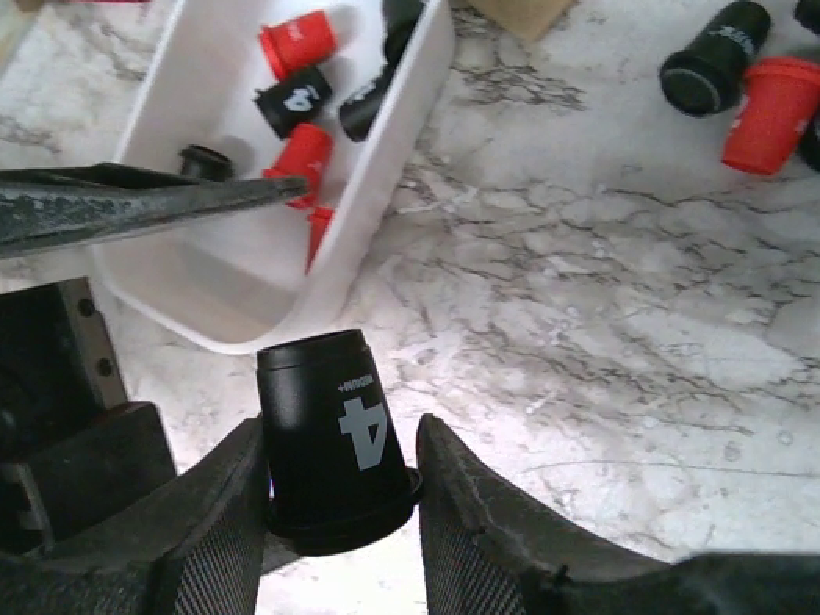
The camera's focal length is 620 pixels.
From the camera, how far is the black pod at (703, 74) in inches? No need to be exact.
around 11 in
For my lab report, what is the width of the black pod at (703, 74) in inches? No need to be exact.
around 1 in
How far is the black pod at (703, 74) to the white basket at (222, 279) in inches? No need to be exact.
around 11 in
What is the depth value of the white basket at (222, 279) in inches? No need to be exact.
around 16 in
